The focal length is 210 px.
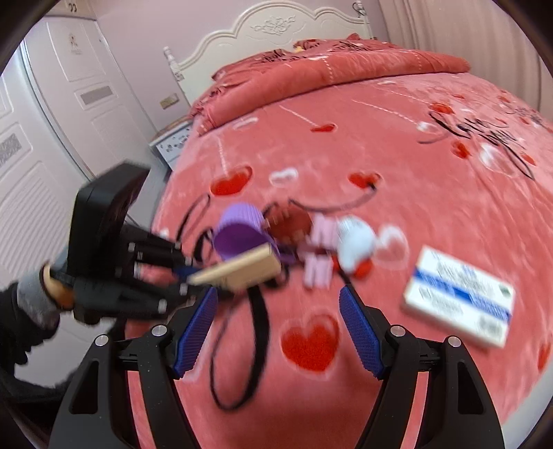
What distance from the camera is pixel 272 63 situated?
846 millimetres

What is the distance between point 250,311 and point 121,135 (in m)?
1.501

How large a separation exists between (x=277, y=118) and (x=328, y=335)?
55.8 centimetres

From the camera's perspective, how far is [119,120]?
1023 millimetres

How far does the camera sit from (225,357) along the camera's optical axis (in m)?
0.176

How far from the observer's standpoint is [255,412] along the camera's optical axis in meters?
0.132

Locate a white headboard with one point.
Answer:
(276, 31)

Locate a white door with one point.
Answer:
(52, 114)

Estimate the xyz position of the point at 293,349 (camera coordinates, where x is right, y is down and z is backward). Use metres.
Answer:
(0.015, 0.100, -0.167)

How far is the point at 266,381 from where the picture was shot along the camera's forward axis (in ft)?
0.496

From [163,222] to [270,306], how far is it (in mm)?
285

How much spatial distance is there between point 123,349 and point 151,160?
5.656 feet

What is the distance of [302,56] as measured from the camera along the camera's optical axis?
2.930 feet

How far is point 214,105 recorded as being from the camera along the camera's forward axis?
639 mm

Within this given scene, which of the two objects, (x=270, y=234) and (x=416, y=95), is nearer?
(x=270, y=234)

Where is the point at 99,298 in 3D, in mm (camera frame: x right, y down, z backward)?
(-131, 47, -112)

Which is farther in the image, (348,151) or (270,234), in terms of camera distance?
(348,151)

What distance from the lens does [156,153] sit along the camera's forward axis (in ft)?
4.825

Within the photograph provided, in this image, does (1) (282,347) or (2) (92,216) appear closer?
(2) (92,216)
